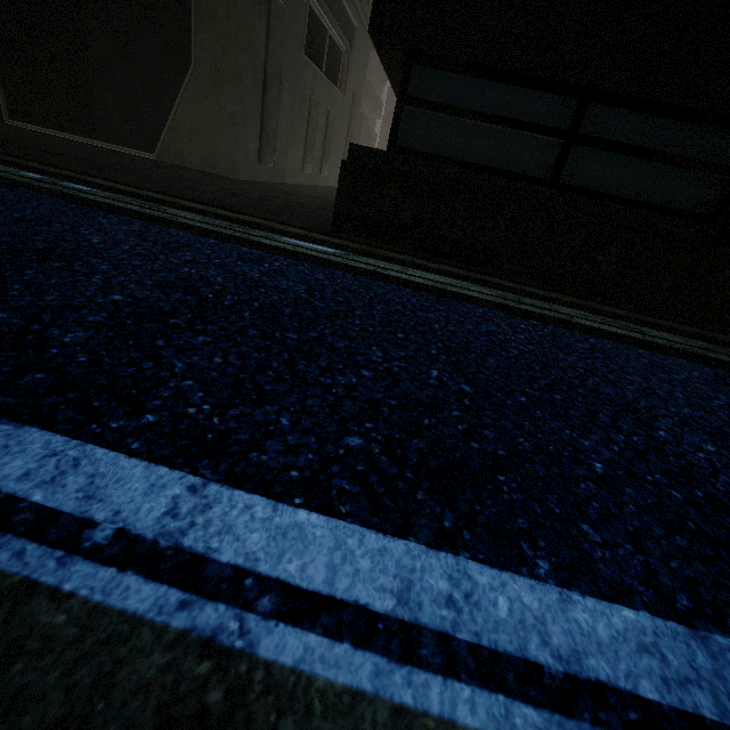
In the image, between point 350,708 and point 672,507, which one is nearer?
point 350,708

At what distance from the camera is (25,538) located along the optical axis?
27.7 inches

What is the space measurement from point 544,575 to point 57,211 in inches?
154

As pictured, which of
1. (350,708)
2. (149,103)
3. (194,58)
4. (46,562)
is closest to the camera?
(350,708)

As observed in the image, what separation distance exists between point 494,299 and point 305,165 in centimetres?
1172

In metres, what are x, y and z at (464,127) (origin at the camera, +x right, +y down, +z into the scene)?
(1.17, -2.78, 4.26)

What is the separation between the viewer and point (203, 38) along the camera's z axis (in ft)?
25.5

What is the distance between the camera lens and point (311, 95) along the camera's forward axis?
11.8 meters

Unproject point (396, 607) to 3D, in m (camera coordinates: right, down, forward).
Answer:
(0.06, 0.49, 0.73)

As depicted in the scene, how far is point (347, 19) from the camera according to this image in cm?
1331

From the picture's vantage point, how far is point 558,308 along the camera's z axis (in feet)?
11.8

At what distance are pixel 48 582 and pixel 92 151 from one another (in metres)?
9.74

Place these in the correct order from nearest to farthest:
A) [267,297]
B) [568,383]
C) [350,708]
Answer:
[350,708] → [568,383] → [267,297]

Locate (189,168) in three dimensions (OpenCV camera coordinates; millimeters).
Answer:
(-4227, -4750, 8812)

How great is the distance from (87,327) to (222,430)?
0.83m

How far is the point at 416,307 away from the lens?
262cm

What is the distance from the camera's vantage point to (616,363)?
2.45m

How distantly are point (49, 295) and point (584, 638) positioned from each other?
2207mm

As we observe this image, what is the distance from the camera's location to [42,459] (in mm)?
867

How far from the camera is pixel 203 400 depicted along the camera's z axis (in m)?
1.18

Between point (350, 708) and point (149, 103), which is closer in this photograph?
point (350, 708)

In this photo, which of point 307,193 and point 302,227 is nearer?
point 302,227

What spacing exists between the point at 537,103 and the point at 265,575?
203 inches
